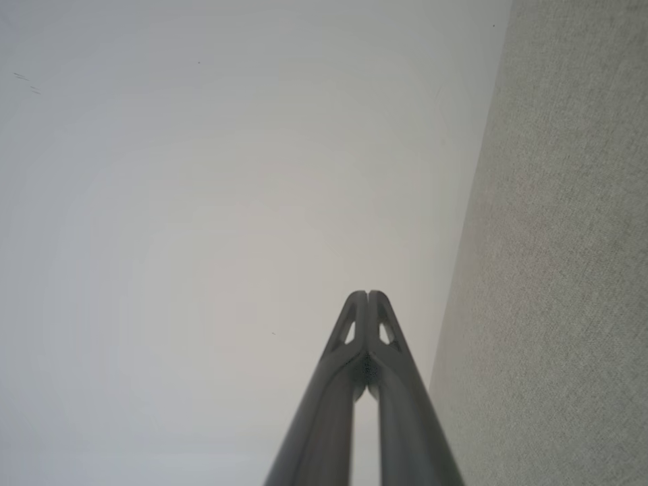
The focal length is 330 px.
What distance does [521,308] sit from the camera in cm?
23.1

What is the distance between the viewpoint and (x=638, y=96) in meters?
0.129

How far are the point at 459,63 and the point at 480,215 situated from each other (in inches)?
10.54

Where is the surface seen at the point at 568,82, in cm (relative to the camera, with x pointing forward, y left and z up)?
(18.0, -14.5, 9.6)

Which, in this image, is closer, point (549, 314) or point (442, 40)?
point (549, 314)

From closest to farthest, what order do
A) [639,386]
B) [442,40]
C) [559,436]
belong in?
[639,386] → [559,436] → [442,40]

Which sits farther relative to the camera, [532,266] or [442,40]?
[442,40]

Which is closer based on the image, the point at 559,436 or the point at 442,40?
the point at 559,436

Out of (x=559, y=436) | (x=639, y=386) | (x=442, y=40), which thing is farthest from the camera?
(x=442, y=40)

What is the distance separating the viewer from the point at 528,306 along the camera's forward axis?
221 millimetres

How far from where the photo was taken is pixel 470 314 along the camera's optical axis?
347 mm

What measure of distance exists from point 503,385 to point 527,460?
0.055 meters

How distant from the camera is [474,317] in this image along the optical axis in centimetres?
33.3

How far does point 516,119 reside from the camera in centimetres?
24.8

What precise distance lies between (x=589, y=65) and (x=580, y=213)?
8.1 centimetres

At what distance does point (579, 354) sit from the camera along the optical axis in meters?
0.168

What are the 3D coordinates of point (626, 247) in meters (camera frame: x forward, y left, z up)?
(0.136, -0.139, -0.002)

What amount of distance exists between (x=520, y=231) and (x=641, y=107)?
11.7 centimetres

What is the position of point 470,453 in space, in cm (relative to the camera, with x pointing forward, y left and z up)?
(33.7, -15.6, -22.6)

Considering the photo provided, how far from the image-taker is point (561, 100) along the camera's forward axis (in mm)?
186

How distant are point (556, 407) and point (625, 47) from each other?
0.201 m

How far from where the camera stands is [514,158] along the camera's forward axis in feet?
0.817

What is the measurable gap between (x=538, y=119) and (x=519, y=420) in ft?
0.720
